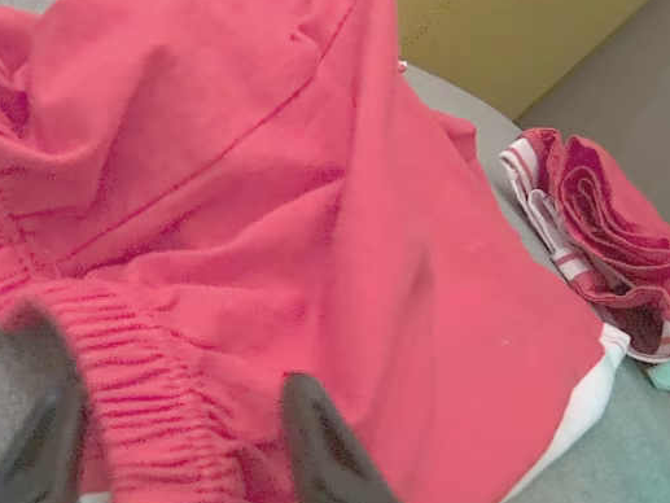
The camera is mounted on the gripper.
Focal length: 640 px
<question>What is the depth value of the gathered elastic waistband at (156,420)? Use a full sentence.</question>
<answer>Measured from the camera, the gathered elastic waistband at (156,420) is 3.7 in away.</answer>
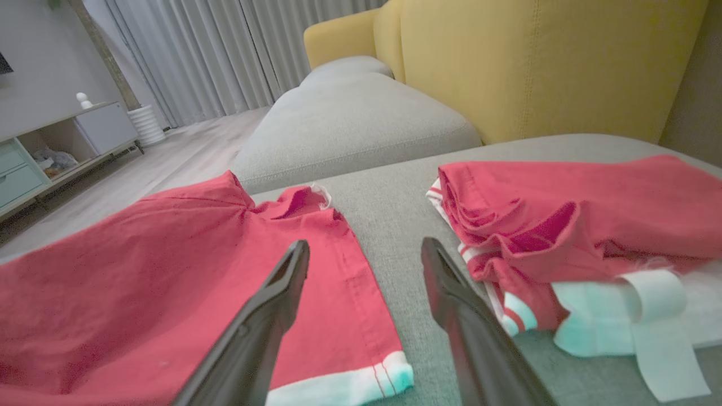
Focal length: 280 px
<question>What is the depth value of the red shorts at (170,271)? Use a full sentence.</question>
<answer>Measured from the camera, the red shorts at (170,271) is 7.5 in away.</answer>
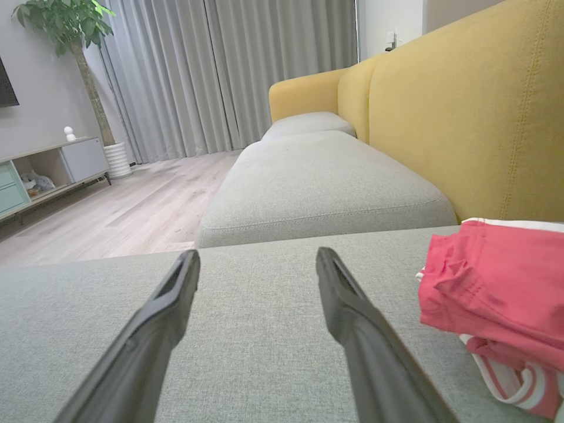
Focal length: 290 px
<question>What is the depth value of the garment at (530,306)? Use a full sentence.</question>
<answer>Measured from the camera, the garment at (530,306) is 6.1 in away.</answer>
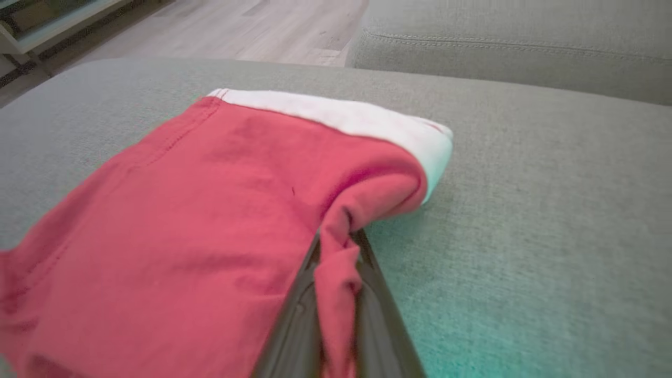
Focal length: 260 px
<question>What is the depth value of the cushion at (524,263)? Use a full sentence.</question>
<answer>Measured from the camera, the cushion at (524,263) is 4.1 in away.</answer>
